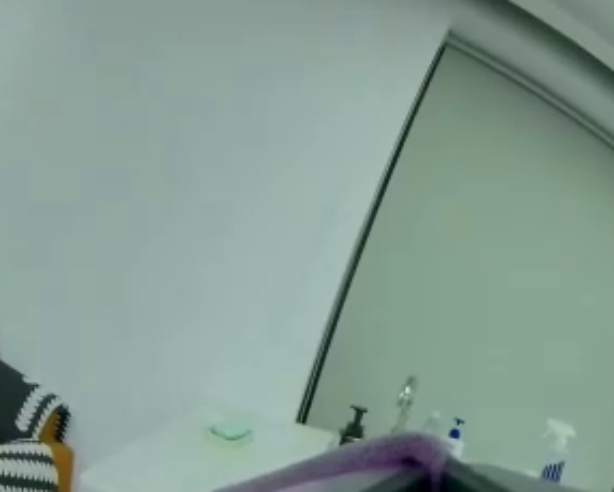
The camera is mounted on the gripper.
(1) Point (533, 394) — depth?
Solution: 93.3 cm
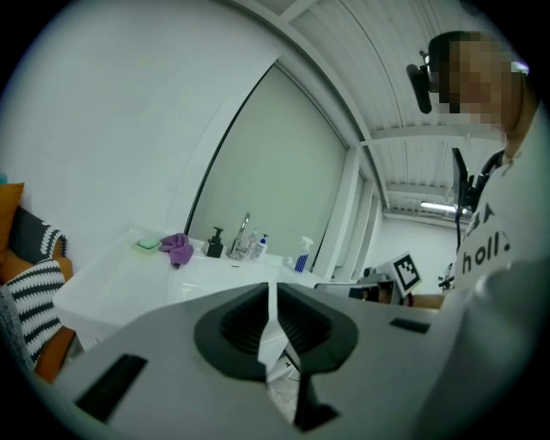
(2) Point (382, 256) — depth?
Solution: 328.0 cm
